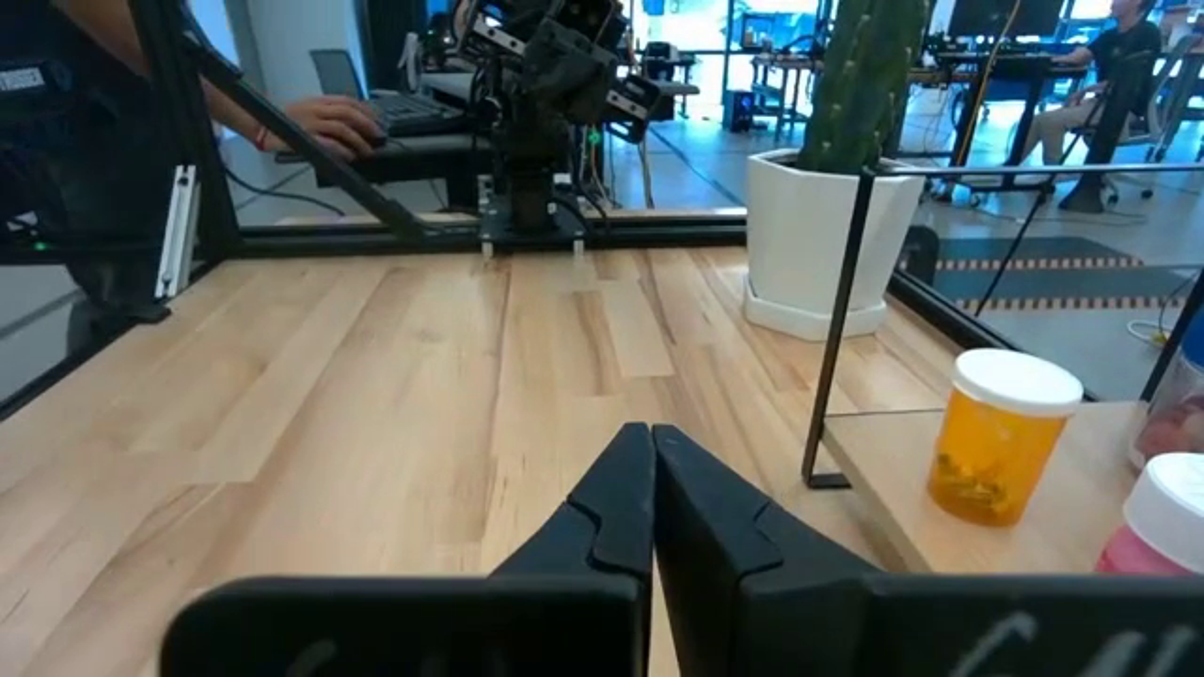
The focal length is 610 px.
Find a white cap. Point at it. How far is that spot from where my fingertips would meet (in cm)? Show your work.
Where the fingertips would meet: pixel (655, 446), depth ≈ 10.9 cm
White cap: pixel (1163, 506), depth ≈ 18.0 cm
Forward = object depth - fingertip depth = 18.0 - 10.9 = 7.1 cm
Right of the fingertips ≈ 15.9 cm
Down from the fingertips ≈ 3.0 cm
Total distance = √(forward² + right² + down²) = √(7.1² + 15.9² + 3.0²) = 17.7 cm
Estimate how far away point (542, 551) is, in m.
0.062
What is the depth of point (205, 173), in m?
0.665
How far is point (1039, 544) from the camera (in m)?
0.252
